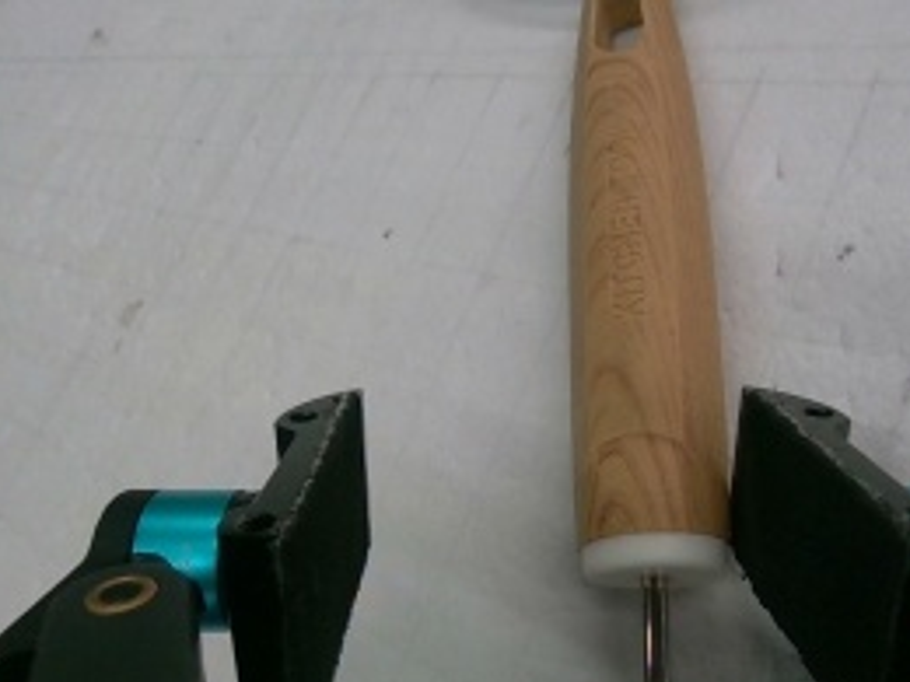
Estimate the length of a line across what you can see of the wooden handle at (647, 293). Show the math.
Physical size ≈ 2.2 cm
Opposite edges: (572, 293), (715, 293)
Size in the image = 715 - 572 = 143 px
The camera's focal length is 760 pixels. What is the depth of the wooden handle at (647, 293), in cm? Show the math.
Distance from the camera = focal length * physical size / size in the image = 760 * 2.2 / 143 = 11.7 cm
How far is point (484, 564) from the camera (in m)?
0.130
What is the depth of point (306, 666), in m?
0.072
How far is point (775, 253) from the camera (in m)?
0.125
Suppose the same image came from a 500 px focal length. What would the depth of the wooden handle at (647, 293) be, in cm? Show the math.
Distance from the camera = focal length * physical size / size in the image = 500 * 2.2 / 143 = 7.7 cm
